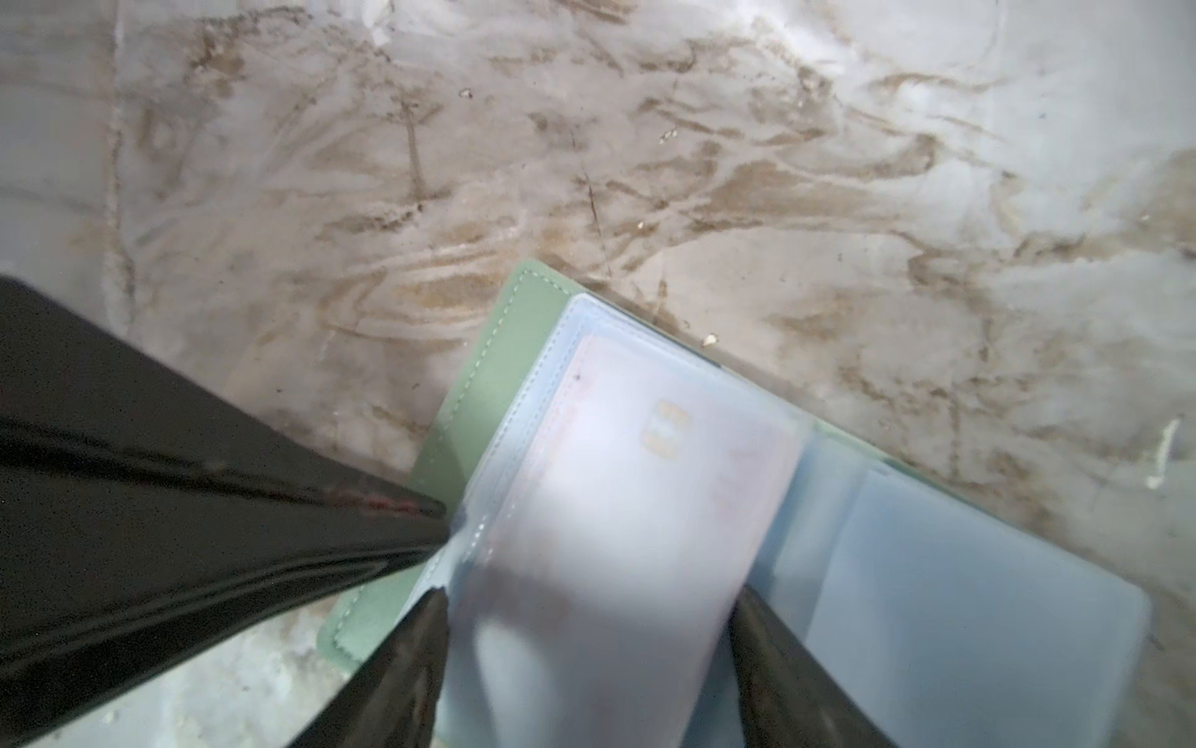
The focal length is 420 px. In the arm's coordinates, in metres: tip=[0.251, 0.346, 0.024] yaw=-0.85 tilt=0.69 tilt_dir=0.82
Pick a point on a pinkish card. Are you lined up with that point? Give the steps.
Pinkish card: at (634, 493)
Where the gripper would land if lowered straight down: (584, 608)
Error right in the picture ~ 0.011 m
Error up in the picture ~ 0.023 m
Picture right, in the arm's axes = (cos(yaw), sin(yaw)) = (cos(-0.85), sin(-0.85)) = (0.660, -0.751)
Picture up, in the arm's axes = (-sin(yaw), cos(yaw)) = (0.751, 0.660)
Move = error right * picture right + error up * picture up = 0.011 * (0.660, -0.751) + 0.023 * (0.751, 0.660) = (0.025, 0.007) m
Target = tip + move = (0.251, 0.346) + (0.025, 0.007) = (0.276, 0.353) m
Distance to move = sqrt(0.025**2 + 0.007**2) = 0.026 m
Lined up (within 0.02 m)? 0.026 >= 0.02, so no
